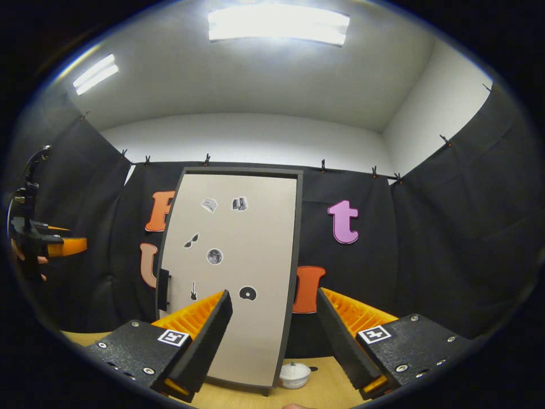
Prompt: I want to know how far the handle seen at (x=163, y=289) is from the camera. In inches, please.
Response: 15.6 in

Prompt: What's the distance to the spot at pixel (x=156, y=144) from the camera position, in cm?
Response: 154.6 cm

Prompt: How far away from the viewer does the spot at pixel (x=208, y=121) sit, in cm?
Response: 171.3 cm

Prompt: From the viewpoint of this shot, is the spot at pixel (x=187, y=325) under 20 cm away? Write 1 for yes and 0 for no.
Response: 1

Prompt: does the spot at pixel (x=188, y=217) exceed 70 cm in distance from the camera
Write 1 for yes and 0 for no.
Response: 0

